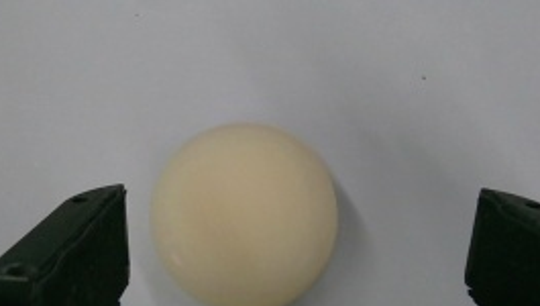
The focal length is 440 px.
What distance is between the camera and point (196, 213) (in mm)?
147

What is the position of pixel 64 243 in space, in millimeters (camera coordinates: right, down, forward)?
(-33, 15, 69)

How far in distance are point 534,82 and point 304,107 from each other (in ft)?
0.353

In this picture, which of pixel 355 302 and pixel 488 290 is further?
pixel 355 302

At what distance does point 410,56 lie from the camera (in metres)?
0.211

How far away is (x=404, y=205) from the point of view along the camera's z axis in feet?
0.614

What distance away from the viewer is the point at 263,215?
147 millimetres

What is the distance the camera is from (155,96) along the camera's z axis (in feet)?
0.652

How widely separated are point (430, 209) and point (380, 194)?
22mm

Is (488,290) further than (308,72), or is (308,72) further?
(308,72)

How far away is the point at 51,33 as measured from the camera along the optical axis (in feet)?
0.688

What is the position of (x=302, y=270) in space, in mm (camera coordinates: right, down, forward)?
(11, 39, 145)

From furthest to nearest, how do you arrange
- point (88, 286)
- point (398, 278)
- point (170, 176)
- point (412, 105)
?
point (412, 105) → point (398, 278) → point (170, 176) → point (88, 286)

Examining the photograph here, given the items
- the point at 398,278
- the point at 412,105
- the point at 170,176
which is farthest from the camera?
the point at 412,105

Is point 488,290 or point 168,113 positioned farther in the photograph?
point 168,113

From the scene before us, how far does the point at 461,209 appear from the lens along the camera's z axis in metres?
0.188

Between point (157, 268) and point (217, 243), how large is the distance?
0.044m

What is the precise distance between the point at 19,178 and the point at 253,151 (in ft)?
0.349

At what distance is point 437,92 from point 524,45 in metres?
0.051

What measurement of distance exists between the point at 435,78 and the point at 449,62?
0.038 ft

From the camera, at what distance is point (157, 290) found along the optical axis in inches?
6.74

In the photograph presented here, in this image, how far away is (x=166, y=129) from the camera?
0.193m

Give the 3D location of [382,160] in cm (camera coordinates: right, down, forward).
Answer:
(4.8, 0.3, 19.4)
